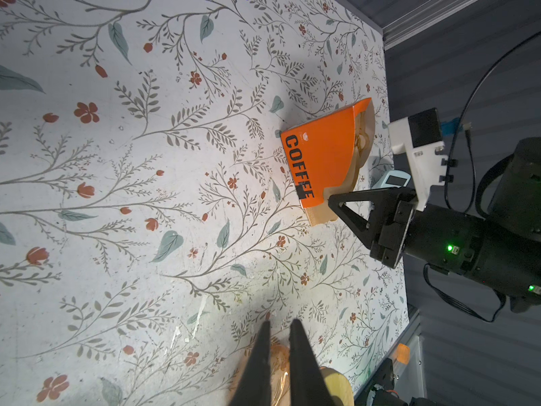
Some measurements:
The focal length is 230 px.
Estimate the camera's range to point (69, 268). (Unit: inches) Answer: ~7 inches
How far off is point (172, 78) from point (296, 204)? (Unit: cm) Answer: ~22 centimeters
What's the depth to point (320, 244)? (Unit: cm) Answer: ~38 centimeters
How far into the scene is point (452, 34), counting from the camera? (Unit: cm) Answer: ~51 centimeters
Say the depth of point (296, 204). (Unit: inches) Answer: ~14 inches
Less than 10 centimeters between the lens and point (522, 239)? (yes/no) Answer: No
